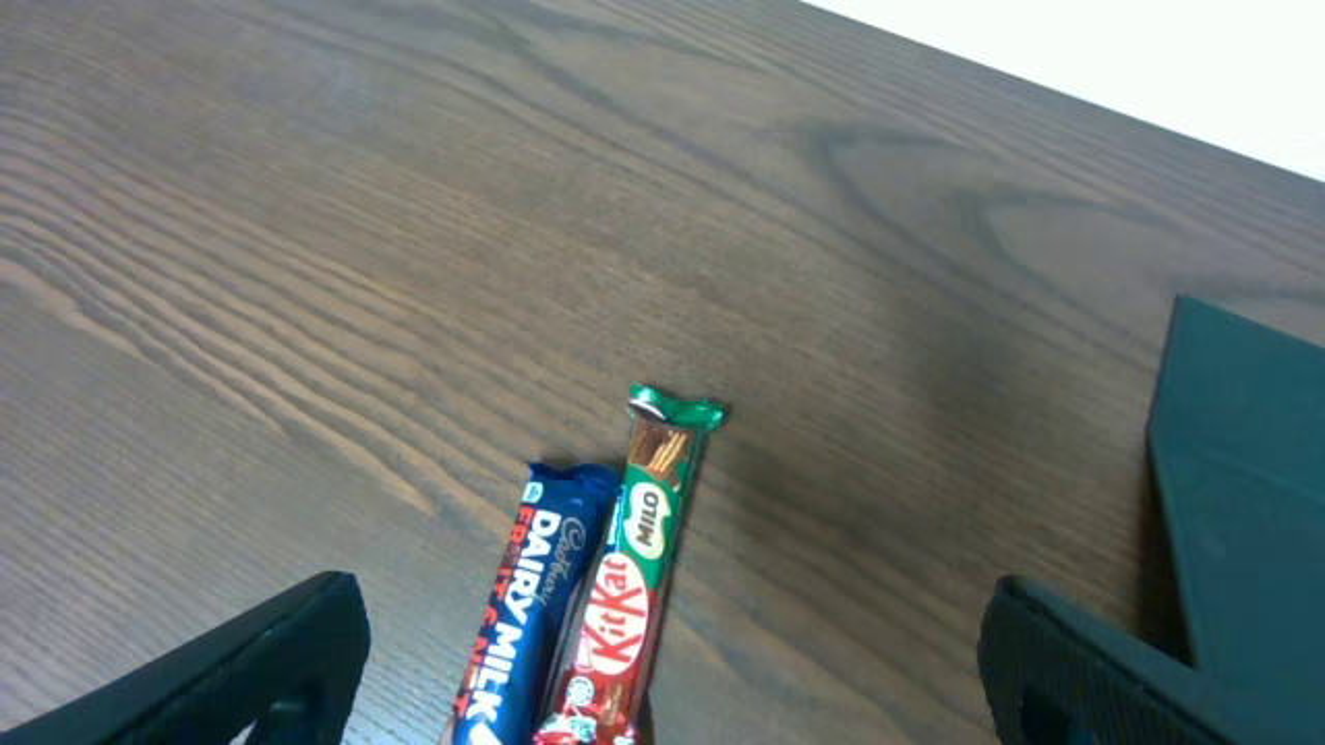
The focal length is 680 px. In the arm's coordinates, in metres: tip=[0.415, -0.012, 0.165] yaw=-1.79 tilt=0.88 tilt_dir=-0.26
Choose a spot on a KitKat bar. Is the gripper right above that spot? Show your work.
KitKat bar: at (601, 683)
Where the gripper would land: (645, 651)
Offset right in the picture ≈ -0.015 m
Offset up in the picture ≈ -0.011 m
Picture right, in the arm's axes = (cos(yaw), sin(yaw)) = (cos(-1.79), sin(-1.79)) = (-0.217, -0.976)
Picture up, in the arm's axes = (-sin(yaw), cos(yaw)) = (0.976, -0.217)
Move = offset right · picture right + offset up · picture up = -0.015 · (-0.217, -0.976) + (-0.011) · (0.976, -0.217) = (-0.007, 0.017) m
New position = tip + move = (0.415, -0.012) + (-0.007, 0.017) = (0.408, 0.005) m
Distance to move = √((-0.007)² + 0.017²) = 0.018 m
Lined up (within 0.02 m)? 0.018 < 0.02, so yes
